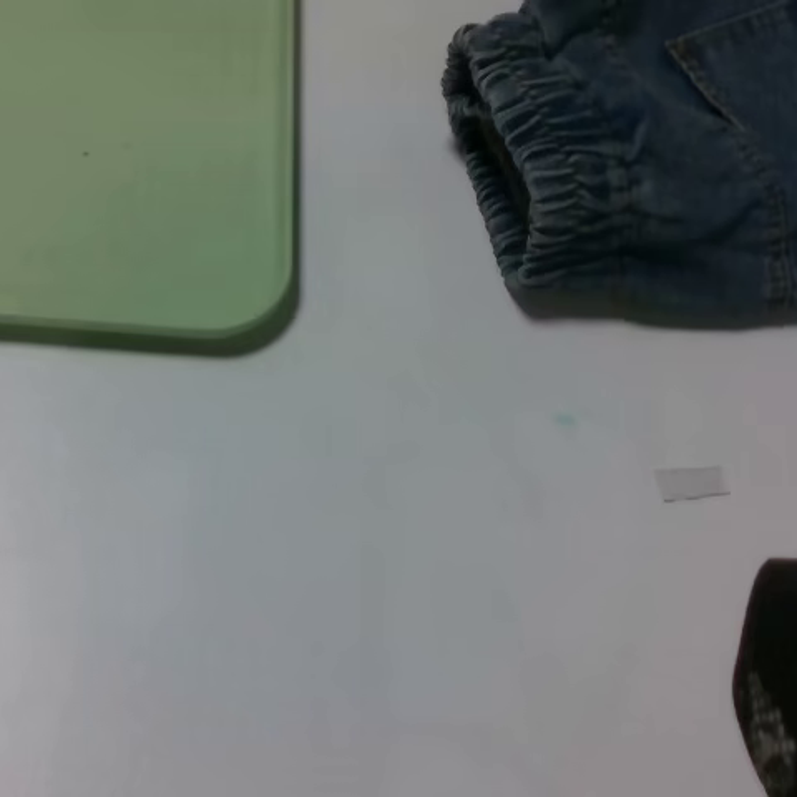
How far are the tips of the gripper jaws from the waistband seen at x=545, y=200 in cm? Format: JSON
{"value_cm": 29.8}

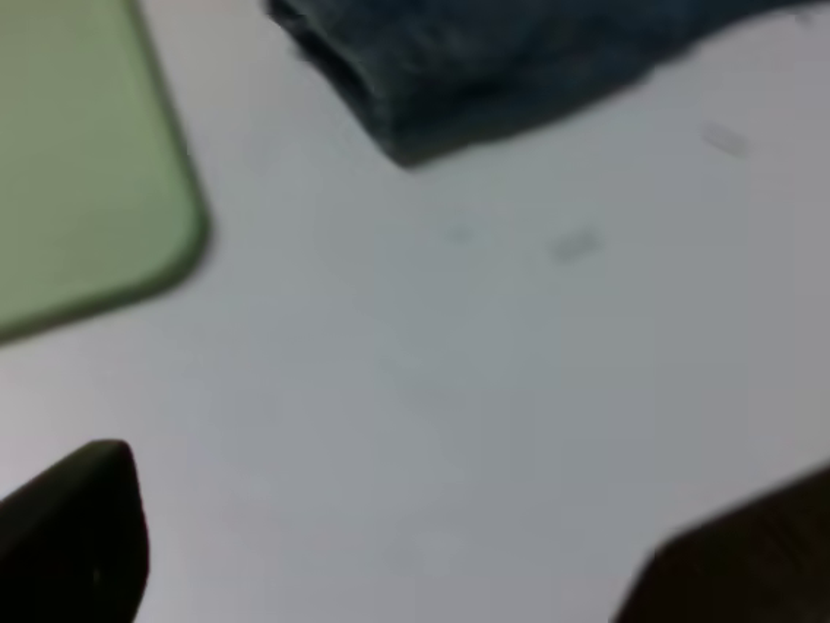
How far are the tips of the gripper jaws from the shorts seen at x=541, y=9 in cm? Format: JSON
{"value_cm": 36.3}

